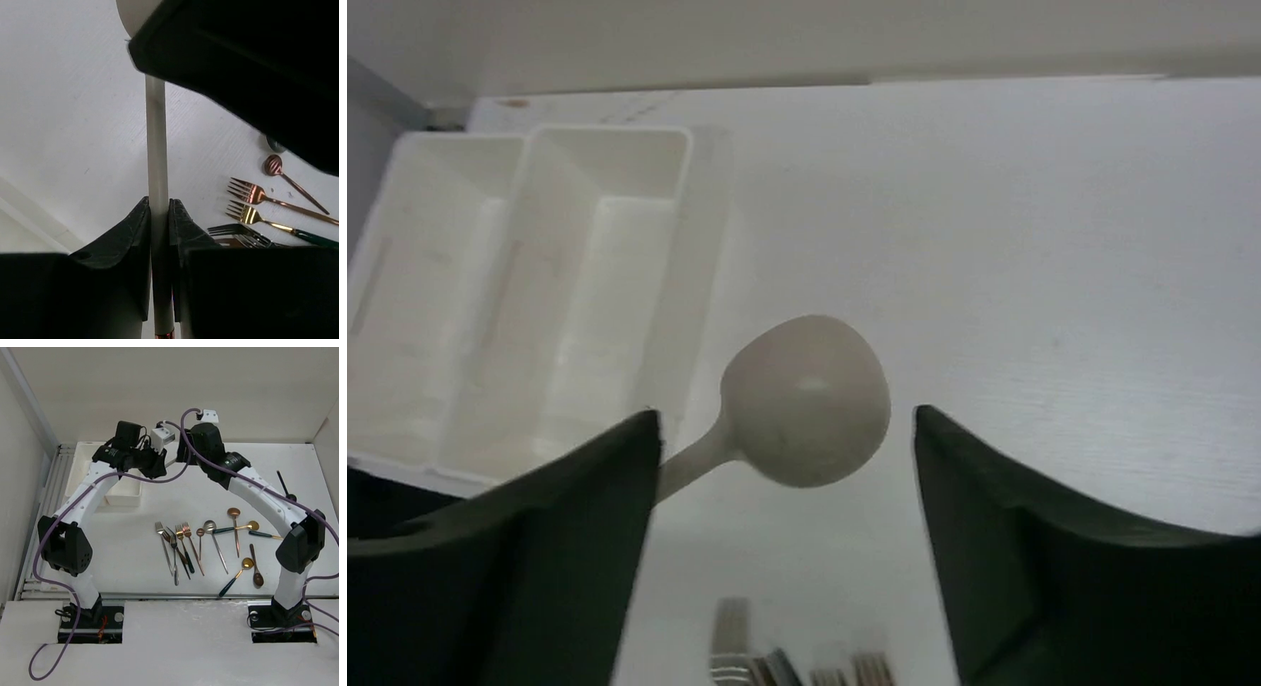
<question>Lateral offset direction of the white containers @ (686,138) relative to the TCP: left or right?</question>
<answer>The answer is left.</answer>
<question>Work out how far the white containers @ (686,138) is from the camera's viewpoint.</question>
<answer>The camera is 39.5cm from the white containers @ (686,138).</answer>
